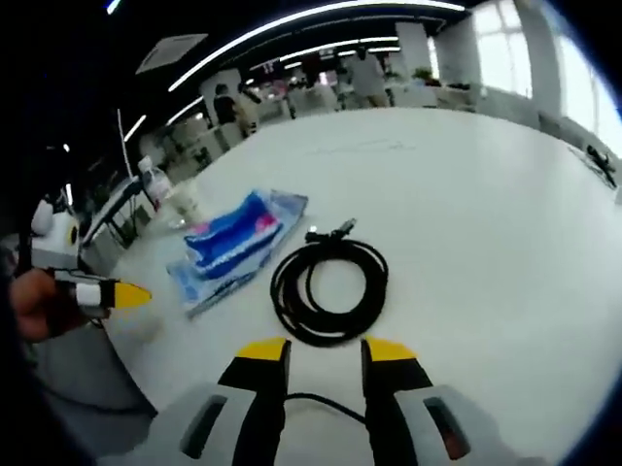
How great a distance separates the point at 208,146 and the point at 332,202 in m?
3.840

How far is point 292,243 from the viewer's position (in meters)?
0.256

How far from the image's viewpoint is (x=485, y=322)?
0.413ft

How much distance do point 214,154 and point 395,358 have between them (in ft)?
13.267

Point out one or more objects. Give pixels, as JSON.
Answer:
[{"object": "cable", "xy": [328, 282]}]

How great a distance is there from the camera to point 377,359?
0.080m

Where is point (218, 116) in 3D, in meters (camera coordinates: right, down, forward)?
(-1.613, -1.983, 2.553)

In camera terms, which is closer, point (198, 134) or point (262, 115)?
point (262, 115)

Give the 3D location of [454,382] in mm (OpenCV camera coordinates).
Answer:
(102, 107, 104)

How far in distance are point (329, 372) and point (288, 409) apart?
0.047 metres

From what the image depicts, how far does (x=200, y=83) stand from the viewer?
2.818 meters

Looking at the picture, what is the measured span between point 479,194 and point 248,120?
9.778 feet

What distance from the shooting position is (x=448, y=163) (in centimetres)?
31.8

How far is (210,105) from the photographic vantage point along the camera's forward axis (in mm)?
3164

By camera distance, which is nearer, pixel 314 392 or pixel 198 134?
pixel 314 392

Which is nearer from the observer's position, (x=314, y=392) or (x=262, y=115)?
(x=314, y=392)

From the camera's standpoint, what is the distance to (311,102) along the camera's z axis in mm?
2166

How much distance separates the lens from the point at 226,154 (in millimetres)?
766
